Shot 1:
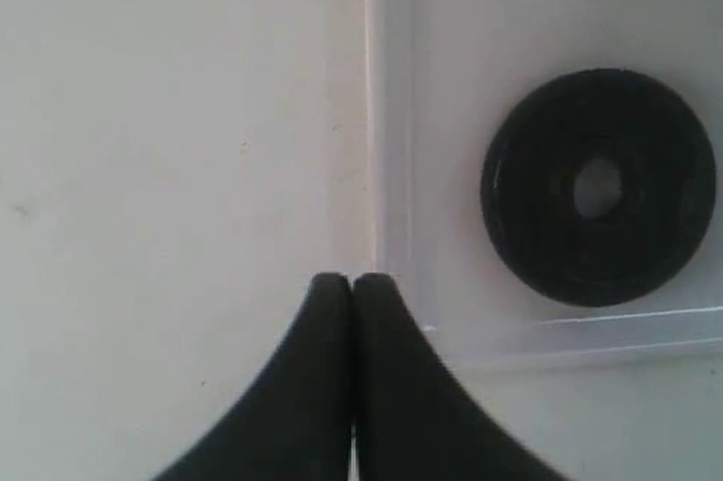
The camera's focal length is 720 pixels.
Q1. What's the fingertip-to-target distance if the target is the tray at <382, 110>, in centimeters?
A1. Approximately 16.1 centimetres

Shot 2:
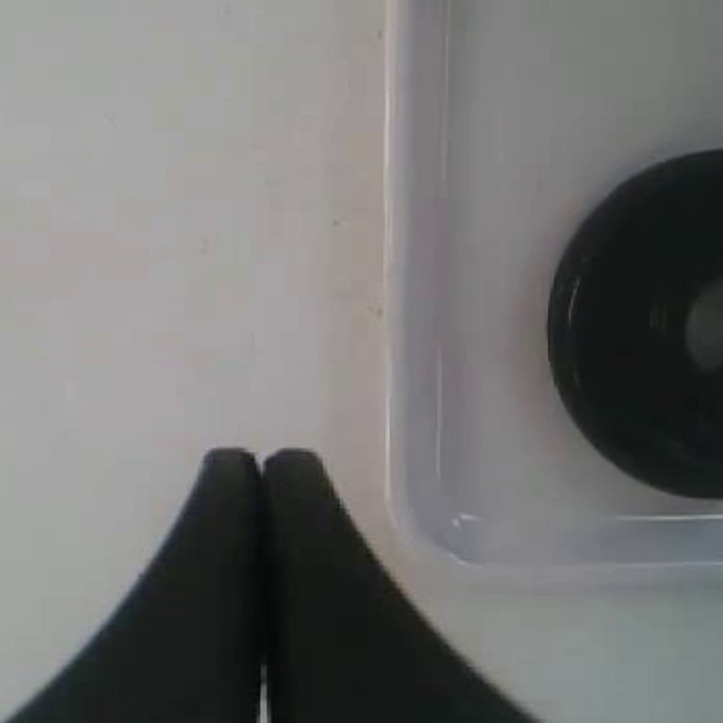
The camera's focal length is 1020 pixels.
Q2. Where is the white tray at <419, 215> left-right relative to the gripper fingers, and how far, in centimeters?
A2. Right: 4.5 centimetres

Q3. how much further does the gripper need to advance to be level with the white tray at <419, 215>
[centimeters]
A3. Approximately 15.8 centimetres

